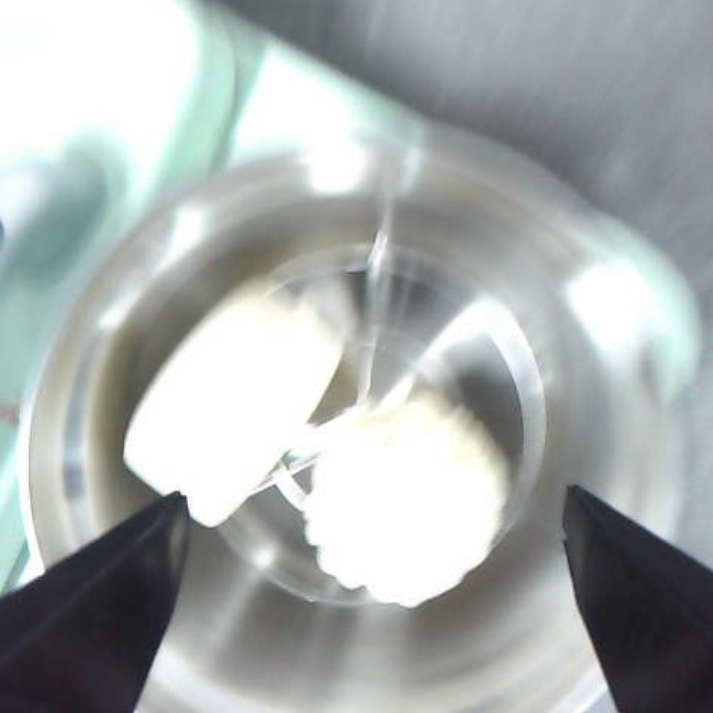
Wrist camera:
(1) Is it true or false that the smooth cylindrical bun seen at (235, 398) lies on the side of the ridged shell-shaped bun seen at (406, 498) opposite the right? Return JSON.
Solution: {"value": "true"}
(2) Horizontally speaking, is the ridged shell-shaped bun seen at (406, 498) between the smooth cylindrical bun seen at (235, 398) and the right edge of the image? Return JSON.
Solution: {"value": "yes"}
